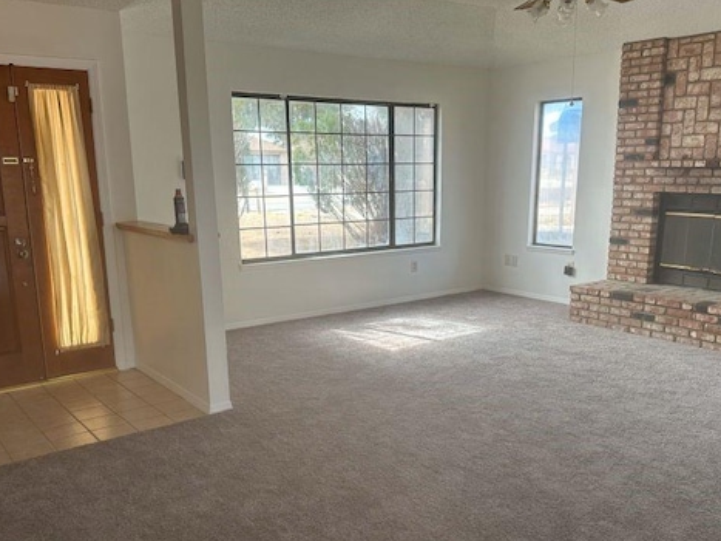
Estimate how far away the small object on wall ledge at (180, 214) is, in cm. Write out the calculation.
Endpoints: (180, 188), (180, 234)
Physical size: about 26.8 cm
Size in pixels = 234 - 188 = 46 px
Focal length: about 670 px
Distance = focal length * physical size / size in pixels = 670 * 26.8 / 46 = 390.3 cm
